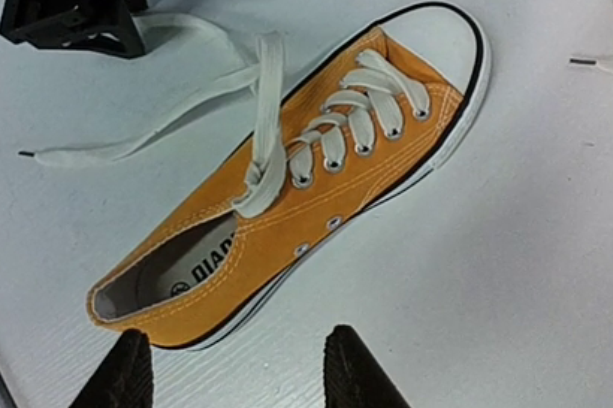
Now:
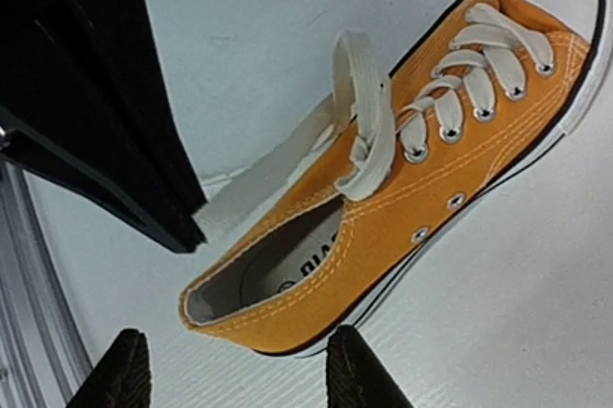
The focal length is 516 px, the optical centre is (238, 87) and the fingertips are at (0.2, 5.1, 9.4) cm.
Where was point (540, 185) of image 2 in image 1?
[408, 211]
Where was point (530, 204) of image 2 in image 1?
[397, 226]
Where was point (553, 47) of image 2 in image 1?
[430, 95]
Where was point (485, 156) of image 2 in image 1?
[362, 185]
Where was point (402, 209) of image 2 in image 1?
[288, 228]
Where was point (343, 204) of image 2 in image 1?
[235, 218]
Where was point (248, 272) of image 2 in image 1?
[144, 273]
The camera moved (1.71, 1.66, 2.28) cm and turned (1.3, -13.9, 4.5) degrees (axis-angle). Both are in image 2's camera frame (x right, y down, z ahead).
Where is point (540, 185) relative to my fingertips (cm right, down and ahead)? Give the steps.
Same point in image 1: (408, 211)
Lens distortion: too large to triangulate
Estimated depth ≈ 20.9 cm
Right of the camera ≈ 14.1 cm
Down from the camera ≈ 4.6 cm
From the fingertips = (right, down, depth) − fingertips = (14.1, 4.6, 20.9) − (0.2, 5.1, 9.4) = (13.9, -0.5, 11.5) cm
Between the fingers? no
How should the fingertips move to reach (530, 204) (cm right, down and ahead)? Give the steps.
Same point in image 1: (397, 226)
Lens distortion: too large to triangulate
Estimated depth ≈ 20.8 cm
Right of the camera ≈ 13.4 cm
Down from the camera ≈ 5.4 cm
From the fingertips = (right, down, depth) − fingertips = (13.4, 5.4, 20.8) − (0.2, 5.1, 9.4) = (13.2, 0.3, 11.4) cm
Between the fingers? no
